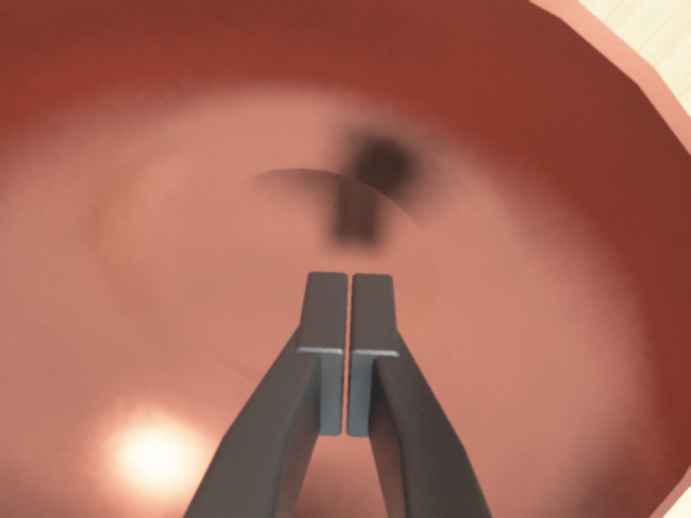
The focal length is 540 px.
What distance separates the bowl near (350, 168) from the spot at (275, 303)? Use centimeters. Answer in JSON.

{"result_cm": 4.8}

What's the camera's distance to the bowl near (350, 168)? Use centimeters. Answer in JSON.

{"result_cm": 14.1}

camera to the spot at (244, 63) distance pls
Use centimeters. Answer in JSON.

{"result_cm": 11.7}

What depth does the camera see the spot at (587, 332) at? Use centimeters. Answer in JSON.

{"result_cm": 13.9}

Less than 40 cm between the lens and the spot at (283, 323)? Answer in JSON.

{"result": true}

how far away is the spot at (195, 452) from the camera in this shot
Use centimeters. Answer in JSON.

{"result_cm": 17.9}

